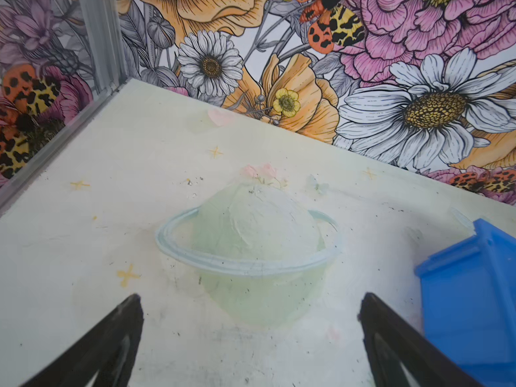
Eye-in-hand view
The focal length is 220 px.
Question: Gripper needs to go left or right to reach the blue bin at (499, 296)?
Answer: right

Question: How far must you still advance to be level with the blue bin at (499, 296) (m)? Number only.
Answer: 0.090

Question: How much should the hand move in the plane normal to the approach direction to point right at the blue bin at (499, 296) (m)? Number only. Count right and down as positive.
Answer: [0.249, 0.110]

